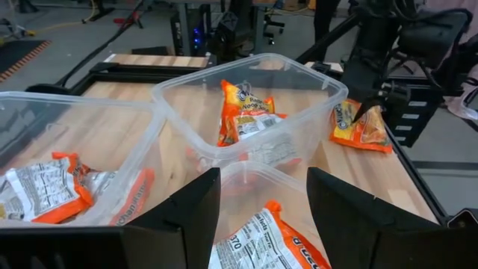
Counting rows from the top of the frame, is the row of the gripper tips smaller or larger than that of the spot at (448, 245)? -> Smaller.
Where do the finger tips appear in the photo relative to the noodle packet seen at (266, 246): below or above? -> Above.
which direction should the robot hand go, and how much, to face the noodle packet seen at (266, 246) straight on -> 9 mm to the right and 90 mm down.
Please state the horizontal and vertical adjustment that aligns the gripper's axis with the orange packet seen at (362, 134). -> 232 mm to the right and 106 mm down.
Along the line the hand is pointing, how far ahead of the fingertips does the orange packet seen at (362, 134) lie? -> 359 mm.
